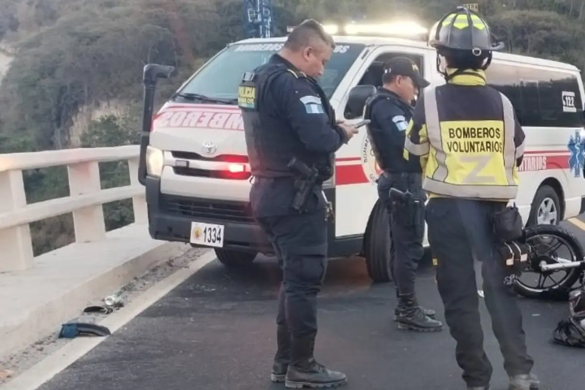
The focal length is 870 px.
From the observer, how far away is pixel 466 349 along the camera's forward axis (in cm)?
420

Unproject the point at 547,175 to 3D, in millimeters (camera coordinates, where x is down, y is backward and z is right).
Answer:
(-209, -9203, 2702)

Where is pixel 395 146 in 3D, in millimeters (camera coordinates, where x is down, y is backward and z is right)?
(-318, -5645, 666)

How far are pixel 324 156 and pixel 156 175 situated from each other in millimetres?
2850

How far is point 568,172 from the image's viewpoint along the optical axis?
31.4 ft

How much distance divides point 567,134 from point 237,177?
14.9 feet

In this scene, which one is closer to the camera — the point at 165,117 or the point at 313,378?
the point at 313,378

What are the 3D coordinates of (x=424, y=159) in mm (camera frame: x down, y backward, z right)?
(-177, -4352, 663)

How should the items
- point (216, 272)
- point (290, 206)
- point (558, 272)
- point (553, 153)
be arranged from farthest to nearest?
1. point (553, 153)
2. point (216, 272)
3. point (558, 272)
4. point (290, 206)

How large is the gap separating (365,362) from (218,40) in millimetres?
52874

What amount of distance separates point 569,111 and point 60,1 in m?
70.7

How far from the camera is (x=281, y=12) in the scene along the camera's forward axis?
56750 millimetres

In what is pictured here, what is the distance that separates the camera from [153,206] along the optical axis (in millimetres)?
7074

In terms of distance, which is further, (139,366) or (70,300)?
(70,300)

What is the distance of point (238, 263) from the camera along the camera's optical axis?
8000mm

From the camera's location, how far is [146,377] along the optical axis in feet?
15.9

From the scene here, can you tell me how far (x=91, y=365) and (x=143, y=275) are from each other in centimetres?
255

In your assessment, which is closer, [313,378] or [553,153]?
[313,378]

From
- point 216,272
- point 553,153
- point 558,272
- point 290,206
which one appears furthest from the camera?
point 553,153

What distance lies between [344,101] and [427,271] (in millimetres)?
2056

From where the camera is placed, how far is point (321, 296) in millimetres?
6895

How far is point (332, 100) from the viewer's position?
685 cm

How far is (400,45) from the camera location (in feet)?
24.5
